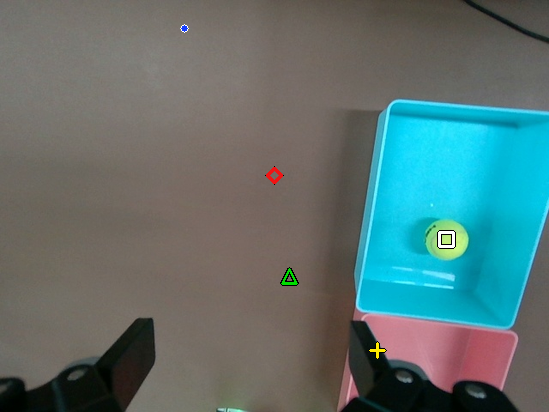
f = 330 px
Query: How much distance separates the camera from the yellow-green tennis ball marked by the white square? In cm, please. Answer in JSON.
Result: {"estimate_cm": 53}
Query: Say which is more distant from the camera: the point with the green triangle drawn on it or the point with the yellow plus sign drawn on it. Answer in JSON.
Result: {"estimate": "point with the green triangle drawn on it"}
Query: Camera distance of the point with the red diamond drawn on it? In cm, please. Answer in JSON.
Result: {"estimate_cm": 58}
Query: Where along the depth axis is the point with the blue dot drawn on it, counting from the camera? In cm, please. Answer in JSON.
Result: {"estimate_cm": 54}
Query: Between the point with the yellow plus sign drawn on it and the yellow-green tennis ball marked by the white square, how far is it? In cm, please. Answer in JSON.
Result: {"estimate_cm": 47}
